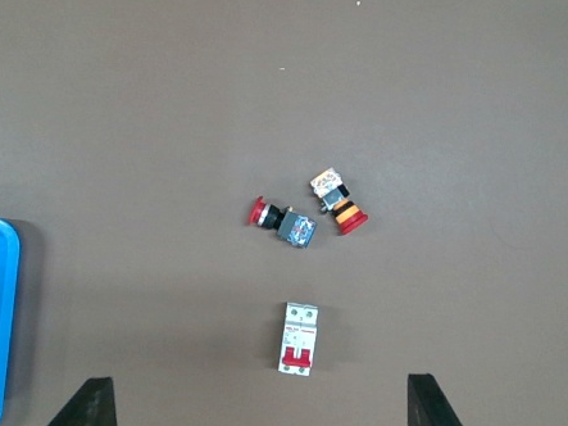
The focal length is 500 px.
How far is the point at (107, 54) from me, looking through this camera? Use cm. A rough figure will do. 62 cm.
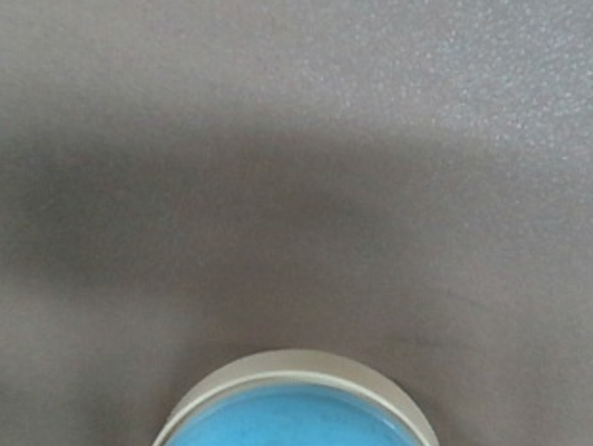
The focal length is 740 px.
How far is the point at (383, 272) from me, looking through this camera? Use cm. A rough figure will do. 15 cm.
